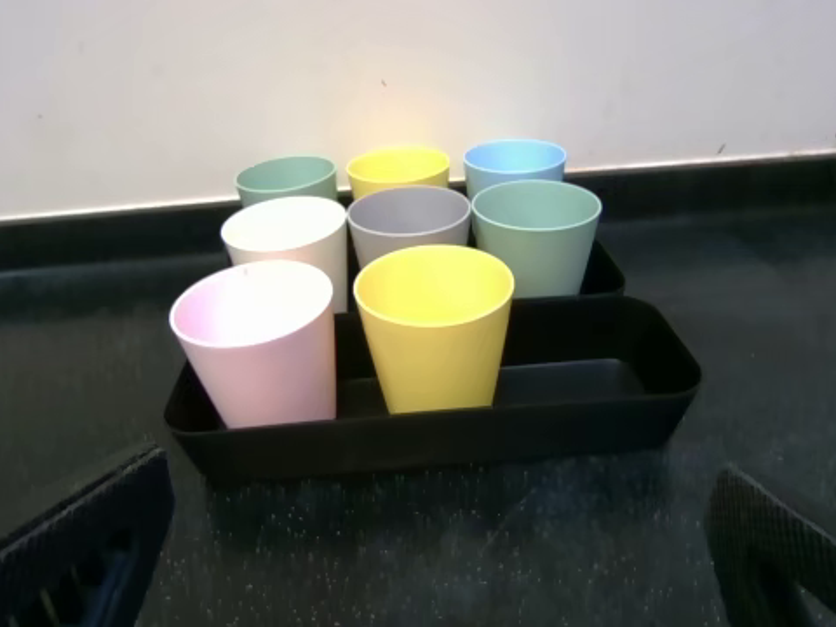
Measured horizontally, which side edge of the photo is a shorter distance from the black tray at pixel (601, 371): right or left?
right

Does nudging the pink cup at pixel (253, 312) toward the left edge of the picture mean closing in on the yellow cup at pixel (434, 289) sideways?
no

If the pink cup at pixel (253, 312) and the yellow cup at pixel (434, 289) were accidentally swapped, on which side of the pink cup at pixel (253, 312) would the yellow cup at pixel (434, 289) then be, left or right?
left

